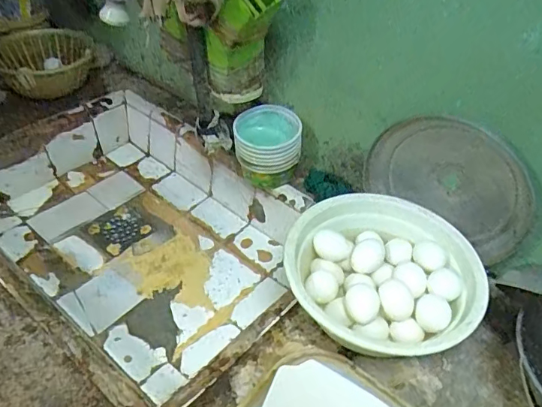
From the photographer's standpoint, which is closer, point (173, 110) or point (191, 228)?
point (191, 228)

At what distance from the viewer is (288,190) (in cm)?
81.9

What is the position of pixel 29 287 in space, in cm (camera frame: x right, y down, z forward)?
(-34.4, 12.0, 66.3)

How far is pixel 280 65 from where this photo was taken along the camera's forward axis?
74.5cm

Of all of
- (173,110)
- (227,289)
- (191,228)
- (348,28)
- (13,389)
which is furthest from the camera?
(173,110)

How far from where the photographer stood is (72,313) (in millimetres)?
730

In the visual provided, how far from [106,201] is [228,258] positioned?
270mm

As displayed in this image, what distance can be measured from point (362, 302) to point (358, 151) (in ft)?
0.928

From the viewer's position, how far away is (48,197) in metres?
0.908

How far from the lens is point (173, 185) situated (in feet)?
3.183

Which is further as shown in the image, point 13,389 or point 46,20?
point 46,20

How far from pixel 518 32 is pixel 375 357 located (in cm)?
42.1

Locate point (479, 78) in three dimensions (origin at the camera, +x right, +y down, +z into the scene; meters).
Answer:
(0.257, -0.154, 0.574)

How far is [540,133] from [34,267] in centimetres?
79.2

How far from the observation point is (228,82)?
0.694 metres

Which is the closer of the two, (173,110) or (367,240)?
(367,240)

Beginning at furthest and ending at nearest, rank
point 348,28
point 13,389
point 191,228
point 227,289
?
point 191,228
point 227,289
point 348,28
point 13,389

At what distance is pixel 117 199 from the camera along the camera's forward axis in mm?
908

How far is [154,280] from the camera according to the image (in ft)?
2.609

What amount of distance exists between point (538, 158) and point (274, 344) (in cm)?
41.0

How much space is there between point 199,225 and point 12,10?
0.626 metres

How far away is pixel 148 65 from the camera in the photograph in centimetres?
103.8

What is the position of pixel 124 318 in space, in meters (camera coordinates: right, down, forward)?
(-0.234, 0.184, 0.741)
